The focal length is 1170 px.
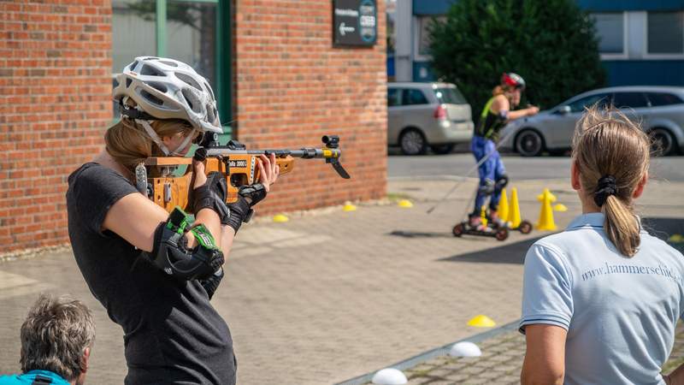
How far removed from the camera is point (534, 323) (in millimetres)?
2900

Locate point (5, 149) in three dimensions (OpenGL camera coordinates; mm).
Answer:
(-3228, 414, -11180)

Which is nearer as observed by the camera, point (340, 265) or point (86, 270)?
point (86, 270)

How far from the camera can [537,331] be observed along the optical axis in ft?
9.50

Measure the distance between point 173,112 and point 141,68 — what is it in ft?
0.83

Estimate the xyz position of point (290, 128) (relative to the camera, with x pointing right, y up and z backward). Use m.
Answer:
(-0.65, 0.80, -14.60)

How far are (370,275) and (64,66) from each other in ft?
12.5

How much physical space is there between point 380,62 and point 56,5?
18.8 ft

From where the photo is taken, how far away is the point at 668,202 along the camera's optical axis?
53.9 feet

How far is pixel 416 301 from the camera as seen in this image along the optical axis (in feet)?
31.1

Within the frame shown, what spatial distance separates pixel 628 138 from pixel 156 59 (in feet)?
4.97

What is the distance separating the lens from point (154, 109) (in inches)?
134

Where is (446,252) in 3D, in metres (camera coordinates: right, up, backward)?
(1.08, -0.62, -12.02)

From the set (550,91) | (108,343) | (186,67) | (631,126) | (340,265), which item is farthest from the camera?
(550,91)

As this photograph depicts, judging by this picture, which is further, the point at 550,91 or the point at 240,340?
the point at 550,91

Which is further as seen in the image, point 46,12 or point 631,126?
point 46,12

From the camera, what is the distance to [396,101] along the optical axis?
27.0 m

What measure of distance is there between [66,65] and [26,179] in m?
1.24

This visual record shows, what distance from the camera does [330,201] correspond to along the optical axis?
15.3 metres

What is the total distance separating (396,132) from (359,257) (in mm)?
15385

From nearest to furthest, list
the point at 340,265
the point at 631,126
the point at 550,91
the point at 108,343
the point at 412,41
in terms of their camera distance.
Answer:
the point at 631,126 → the point at 108,343 → the point at 340,265 → the point at 550,91 → the point at 412,41

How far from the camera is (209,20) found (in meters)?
13.9

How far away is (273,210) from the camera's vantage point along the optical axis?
46.9 feet
